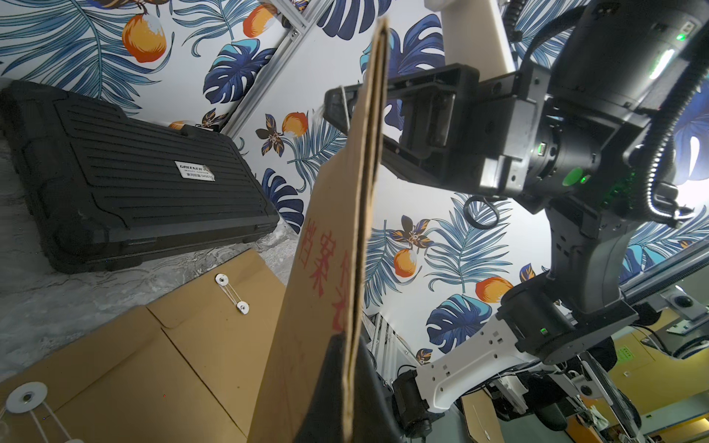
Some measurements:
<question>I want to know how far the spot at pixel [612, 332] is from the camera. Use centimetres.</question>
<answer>30.7 centimetres, roughly.</answer>
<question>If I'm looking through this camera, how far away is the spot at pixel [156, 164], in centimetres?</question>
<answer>42.3 centimetres, roughly.</answer>
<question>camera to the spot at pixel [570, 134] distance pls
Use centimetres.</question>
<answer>The spot at pixel [570, 134] sits about 17.3 centimetres away.</answer>
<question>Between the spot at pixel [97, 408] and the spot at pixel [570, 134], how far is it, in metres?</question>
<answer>The distance is about 0.496 metres.</answer>
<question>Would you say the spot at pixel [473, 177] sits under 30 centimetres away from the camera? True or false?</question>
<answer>true</answer>
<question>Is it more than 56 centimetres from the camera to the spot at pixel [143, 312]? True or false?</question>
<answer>false</answer>
